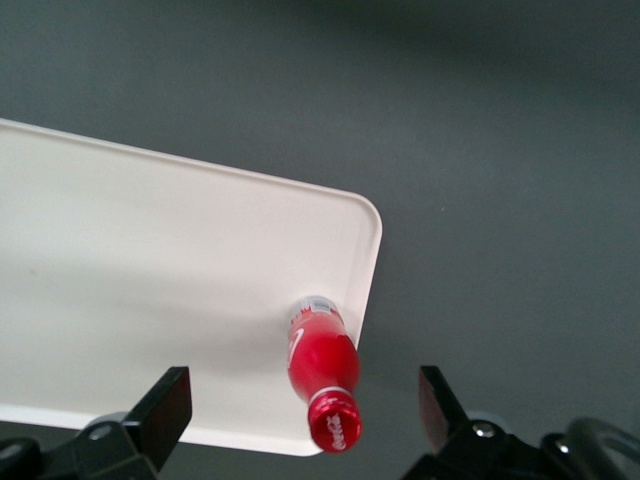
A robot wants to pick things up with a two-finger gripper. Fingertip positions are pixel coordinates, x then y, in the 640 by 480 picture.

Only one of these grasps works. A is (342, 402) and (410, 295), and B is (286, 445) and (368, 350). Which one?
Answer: B

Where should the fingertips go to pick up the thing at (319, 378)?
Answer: [[284, 396], [367, 375]]

